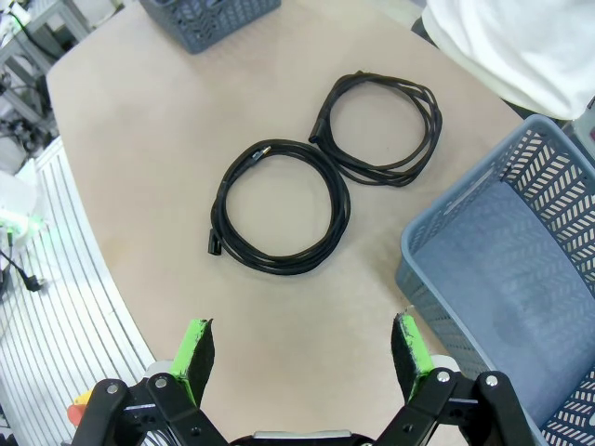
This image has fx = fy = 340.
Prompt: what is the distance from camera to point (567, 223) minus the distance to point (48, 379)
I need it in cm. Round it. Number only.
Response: -21

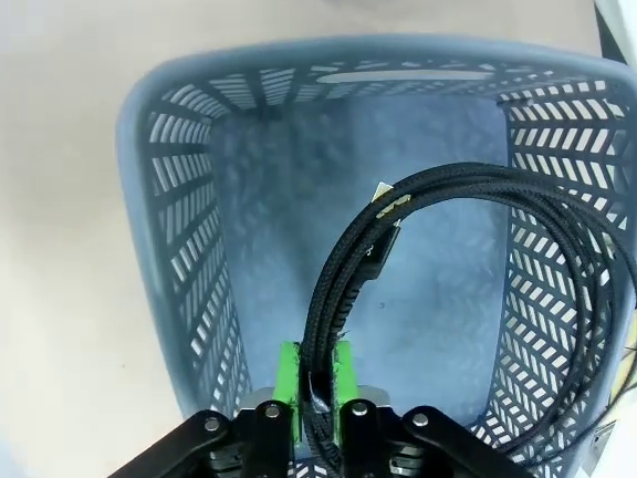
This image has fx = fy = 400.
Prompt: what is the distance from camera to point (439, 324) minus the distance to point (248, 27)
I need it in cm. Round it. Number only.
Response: 7

